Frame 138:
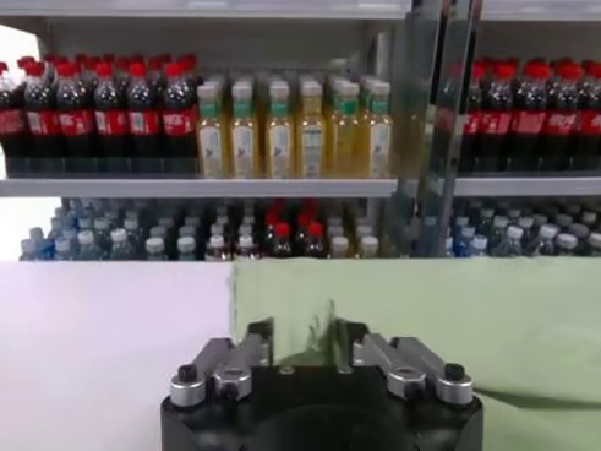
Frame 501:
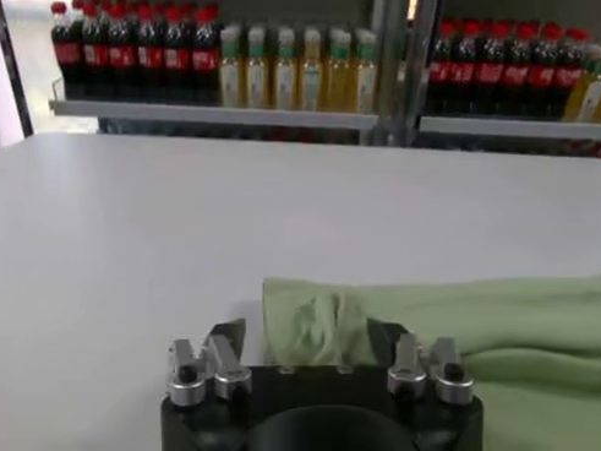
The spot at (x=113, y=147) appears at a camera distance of 53.7 cm.
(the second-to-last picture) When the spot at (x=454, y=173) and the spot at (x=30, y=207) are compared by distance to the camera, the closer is the spot at (x=454, y=173).
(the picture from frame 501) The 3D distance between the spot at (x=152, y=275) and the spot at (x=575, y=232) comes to 40.6 cm.
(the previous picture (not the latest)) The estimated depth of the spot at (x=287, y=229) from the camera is 94.6 cm.
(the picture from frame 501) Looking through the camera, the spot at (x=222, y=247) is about 34.5 cm away.
